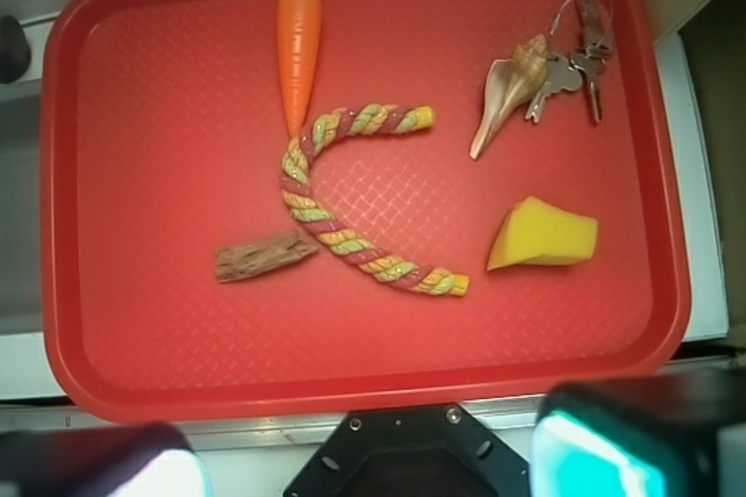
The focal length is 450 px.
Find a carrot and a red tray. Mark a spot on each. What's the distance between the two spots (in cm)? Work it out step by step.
Carrot: at (298, 45), depth ≈ 27.4 cm
Red tray: at (99, 353), depth ≈ 27.3 cm
Offset across the image ≈ 22.9 cm
Depth offset = 27.4 - 27.3 = 0.1 cm
Distance = sqrt(offset across the image^2 + depth offset^2) = sqrt(22.9^2 + 0.1^2) = 22.9 cm
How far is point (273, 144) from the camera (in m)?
0.285
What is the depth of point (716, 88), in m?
0.286
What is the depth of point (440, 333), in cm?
27.7
